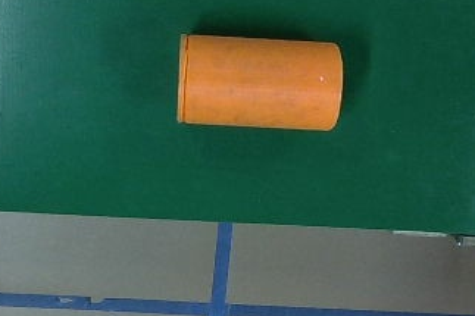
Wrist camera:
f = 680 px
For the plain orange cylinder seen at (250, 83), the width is 44 millimeters.
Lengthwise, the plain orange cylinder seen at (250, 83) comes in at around 80 millimeters.
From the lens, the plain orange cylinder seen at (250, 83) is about 332 millimeters away.
